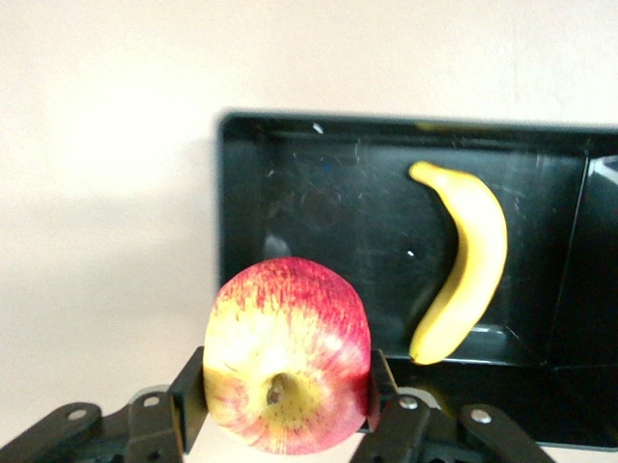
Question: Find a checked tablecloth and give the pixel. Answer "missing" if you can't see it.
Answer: missing

Question: Can you tell if the apple is more than 20 centimeters away from the camera? Answer yes or no. Answer "missing" if you can't see it.
Answer: no

Question: What's the z-distance of the spot at pixel x=153, y=233 from the camera? I need it in cm.
Answer: 37.1

